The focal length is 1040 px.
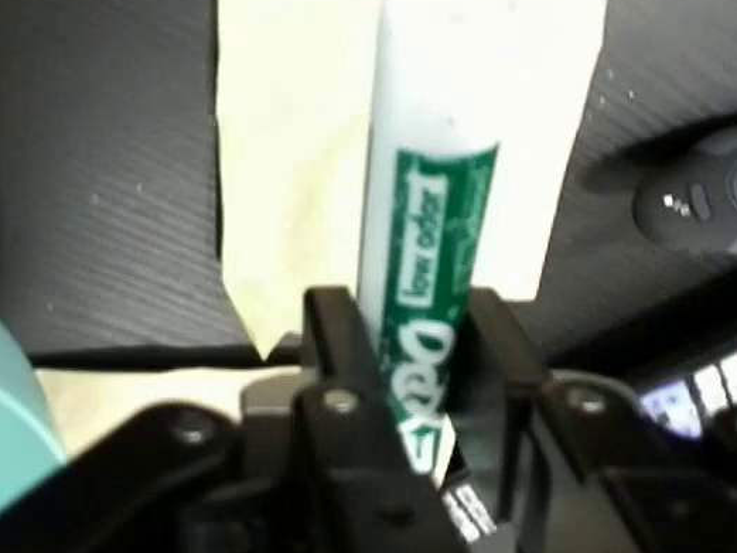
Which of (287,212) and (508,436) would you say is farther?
(287,212)

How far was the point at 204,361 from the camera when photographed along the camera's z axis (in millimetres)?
331

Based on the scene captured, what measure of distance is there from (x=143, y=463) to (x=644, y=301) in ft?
0.959

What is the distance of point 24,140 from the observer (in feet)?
0.828

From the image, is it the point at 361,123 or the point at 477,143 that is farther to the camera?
the point at 361,123

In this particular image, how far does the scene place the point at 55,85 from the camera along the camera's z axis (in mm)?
245

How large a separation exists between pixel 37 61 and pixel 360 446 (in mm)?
159

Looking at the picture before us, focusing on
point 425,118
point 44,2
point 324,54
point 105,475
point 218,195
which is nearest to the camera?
point 105,475

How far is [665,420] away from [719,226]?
93mm

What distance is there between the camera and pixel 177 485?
110mm

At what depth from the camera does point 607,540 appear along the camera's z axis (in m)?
0.107

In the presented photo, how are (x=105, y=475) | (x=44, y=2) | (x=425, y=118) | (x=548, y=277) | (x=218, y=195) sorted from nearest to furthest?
(x=105, y=475) → (x=425, y=118) → (x=44, y=2) → (x=218, y=195) → (x=548, y=277)

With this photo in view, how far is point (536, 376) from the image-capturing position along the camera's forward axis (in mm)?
141

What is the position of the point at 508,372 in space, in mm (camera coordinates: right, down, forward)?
(18, 13, 144)

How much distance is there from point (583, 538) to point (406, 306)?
0.049 metres

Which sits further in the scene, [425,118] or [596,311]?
[596,311]

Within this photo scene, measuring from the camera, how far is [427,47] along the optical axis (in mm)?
130

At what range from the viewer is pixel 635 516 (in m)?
0.103

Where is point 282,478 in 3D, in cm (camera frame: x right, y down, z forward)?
(-1.0, 2.4, 12.1)

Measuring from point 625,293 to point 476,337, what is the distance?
0.227 metres

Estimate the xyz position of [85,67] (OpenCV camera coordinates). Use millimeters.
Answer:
(-69, -51, 244)

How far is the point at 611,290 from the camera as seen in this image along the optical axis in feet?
1.212

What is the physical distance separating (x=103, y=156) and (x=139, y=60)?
0.030 meters
